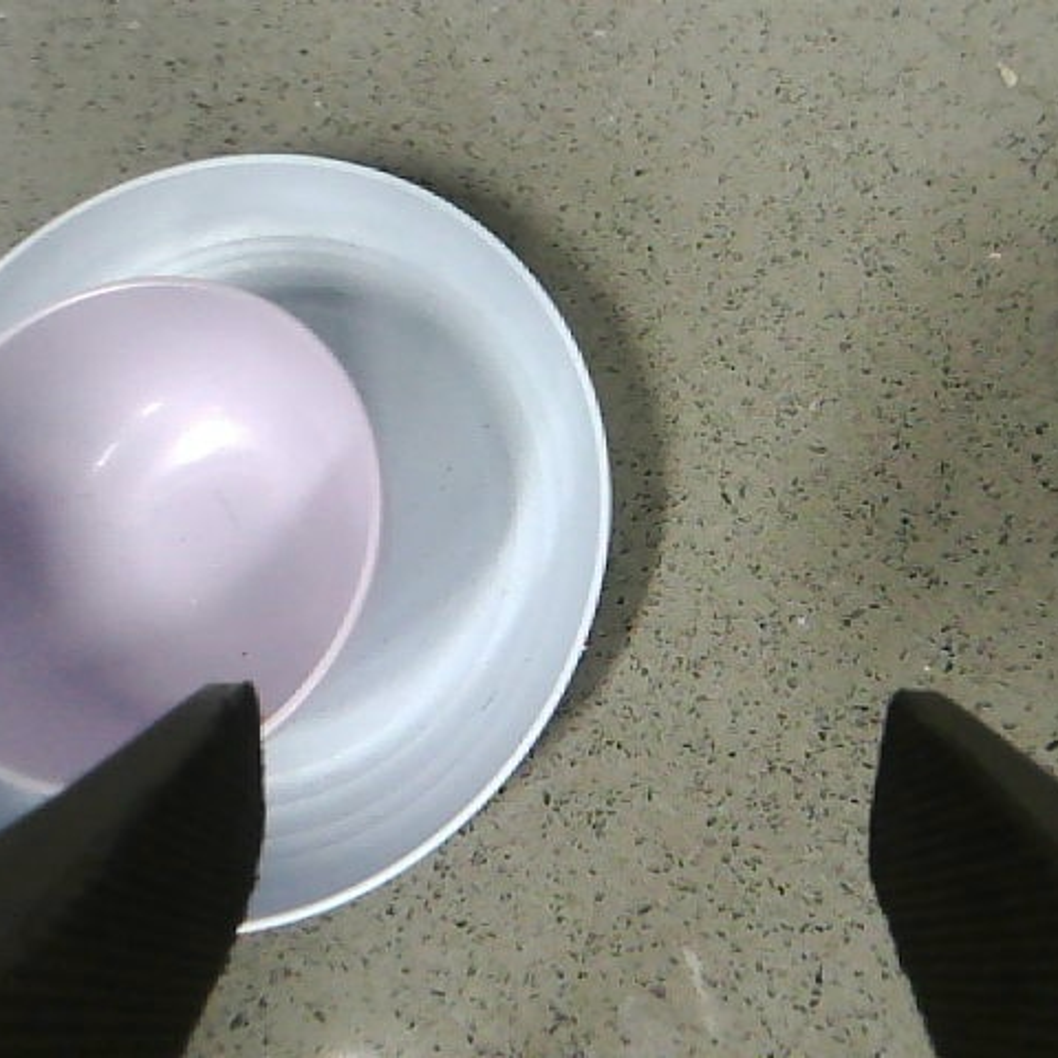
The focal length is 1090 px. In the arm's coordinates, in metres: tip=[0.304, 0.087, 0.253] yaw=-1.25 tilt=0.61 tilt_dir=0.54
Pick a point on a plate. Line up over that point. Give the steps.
Plate: pixel (441, 688)
Where the gripper would land: (665, 744)
Gap right in the image: about -0.063 m
Gap up in the image: about 0.014 m
Image right, in the arm's axes = (cos(yaw), sin(yaw)) = (cos(-1.25), sin(-1.25)) = (0.315, -0.949)
Image up, in the arm's axes = (-sin(yaw), cos(yaw)) = (0.949, 0.315)
Move = gap right * image right + gap up * image up = -0.063 * (0.315, -0.949) + 0.014 * (0.949, 0.315) = (-0.007, 0.064) m
Goal = tip + move = (0.304, 0.087) + (-0.007, 0.064) = (0.297, 0.151) m
Distance to move = sqrt((-0.007)^2 + 0.064^2) = 0.064 m
Lined up already (within 0.02 m)? 0.064 >= 0.02, so no
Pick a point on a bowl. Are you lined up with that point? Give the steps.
Bowl: pixel (133, 508)
Where the gripper would land: (665, 744)
Gap right in the image: about -0.159 m
Gap up in the image: about 0.067 m
Image right, in the arm's axes = (cos(yaw), sin(yaw)) = (cos(-1.25), sin(-1.25)) = (0.315, -0.949)
Image up, in the arm's axes = (-sin(yaw), cos(yaw)) = (0.949, 0.315)
Move = gap right * image right + gap up * image up = -0.159 * (0.315, -0.949) + 0.067 * (0.949, 0.315) = (0.013, 0.172) m
Goal = tip + move = (0.304, 0.087) + (0.013, 0.172) = (0.317, 0.259) m
Distance to move = sqrt(0.013^2 + 0.172^2) = 0.172 m
Lined up (within 0.02 m)? 0.172 >= 0.02, so no
